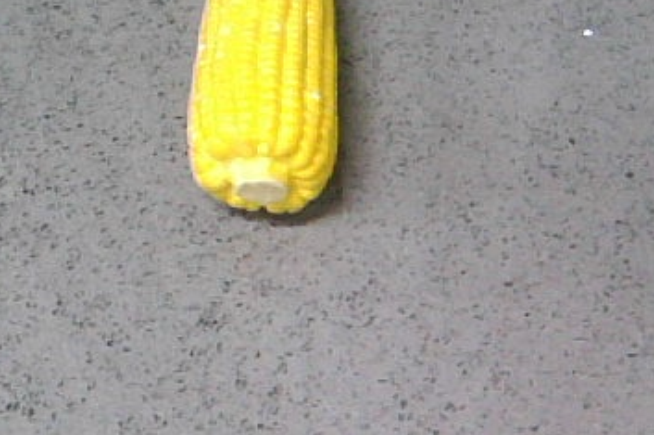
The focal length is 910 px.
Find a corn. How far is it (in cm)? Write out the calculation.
Position in the image: (262, 115)
Endpoints: (199, 44), (336, 44)
Size in pixels = 336 - 199 = 137 px
Real size ~ 4.9 cm
Depth = focal length * real size / size in pixels = 910 * 4.9 / 137 = 32.5 cm
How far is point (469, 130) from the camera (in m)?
0.364
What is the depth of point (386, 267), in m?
0.325
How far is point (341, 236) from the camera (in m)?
0.331
